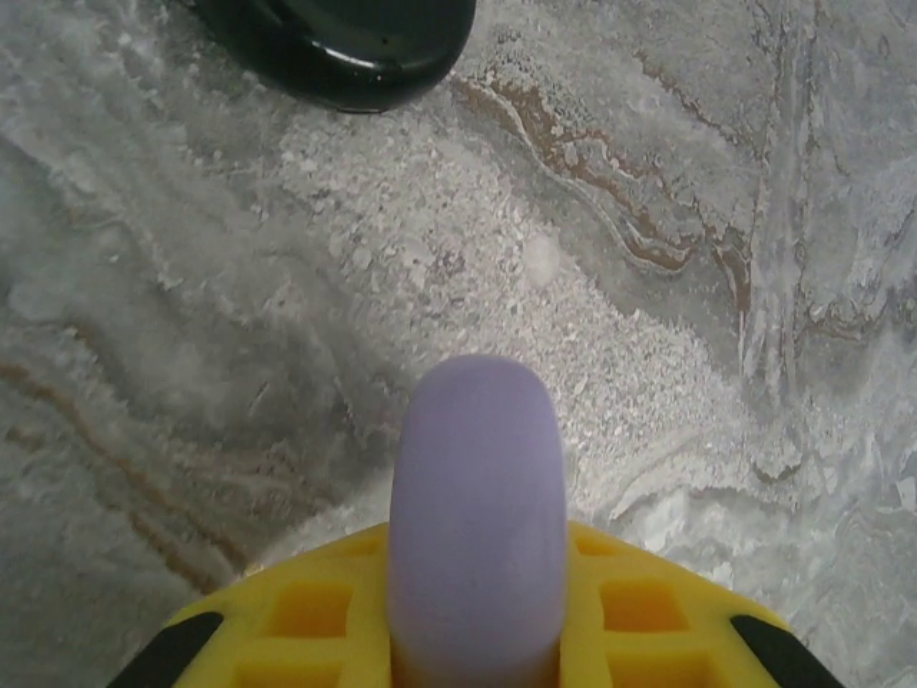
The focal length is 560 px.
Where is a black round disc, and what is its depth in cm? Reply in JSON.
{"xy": [358, 56], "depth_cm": 8.8}
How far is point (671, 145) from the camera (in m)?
0.167
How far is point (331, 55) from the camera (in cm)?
8.6
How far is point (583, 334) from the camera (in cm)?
14.6
